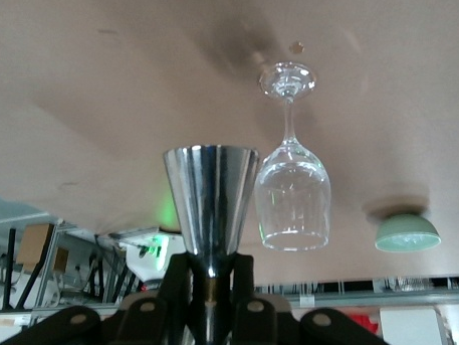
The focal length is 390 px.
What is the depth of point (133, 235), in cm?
99.6
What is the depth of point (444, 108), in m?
0.512
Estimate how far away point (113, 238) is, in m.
1.040
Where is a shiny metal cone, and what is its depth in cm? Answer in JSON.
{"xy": [210, 176], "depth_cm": 14.2}
